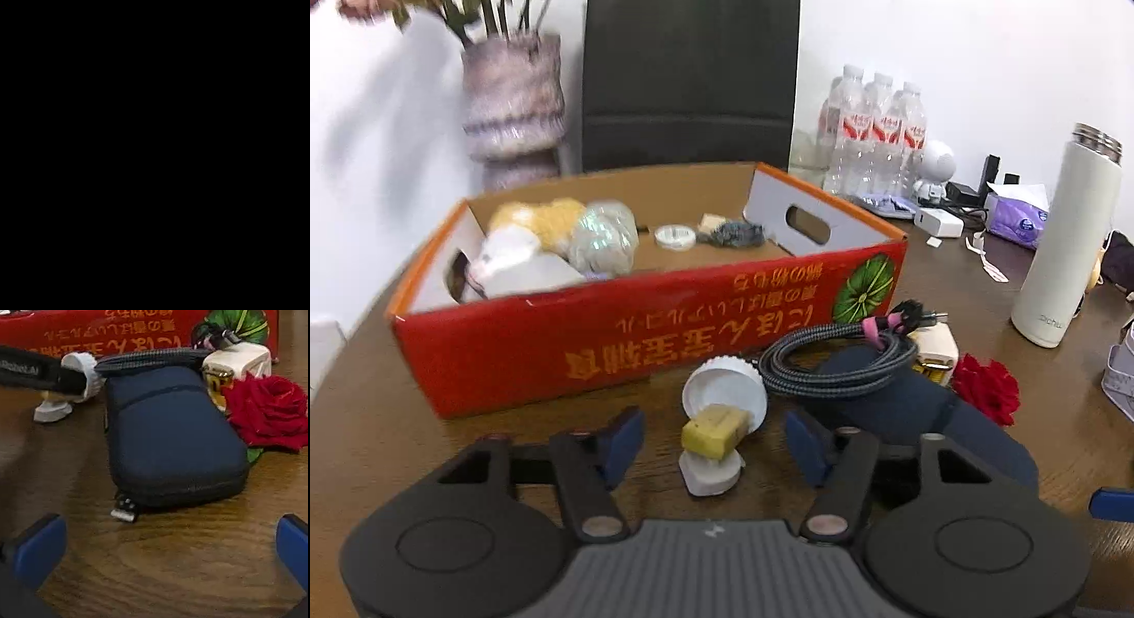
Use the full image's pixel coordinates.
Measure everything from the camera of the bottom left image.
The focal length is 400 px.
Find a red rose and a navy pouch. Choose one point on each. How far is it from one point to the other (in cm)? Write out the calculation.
Red rose: pixel (272, 412), depth ≈ 22.6 cm
Navy pouch: pixel (173, 436), depth ≈ 20.8 cm
Offset across the image ≈ 5.9 cm
Depth offset = 22.6 − 20.8 = 1.8 cm
Straight-line distance = √(offset across the image² + depth offset²) = √(5.9² + 1.8²) = 6.2 cm
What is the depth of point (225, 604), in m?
0.16
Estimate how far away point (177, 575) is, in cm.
17.2
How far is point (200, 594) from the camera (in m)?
0.16
